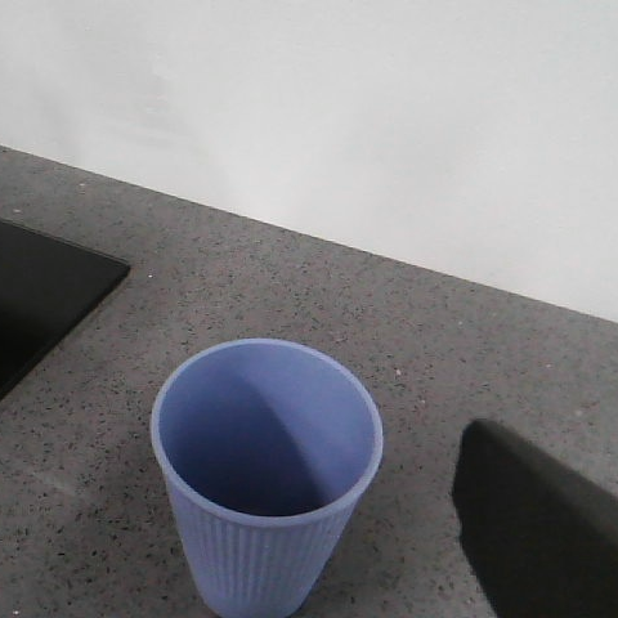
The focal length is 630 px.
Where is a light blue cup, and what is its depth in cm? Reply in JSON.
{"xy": [268, 438], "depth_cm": 28.6}
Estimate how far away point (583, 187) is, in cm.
39.4
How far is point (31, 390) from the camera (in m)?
0.379
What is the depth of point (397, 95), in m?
0.413
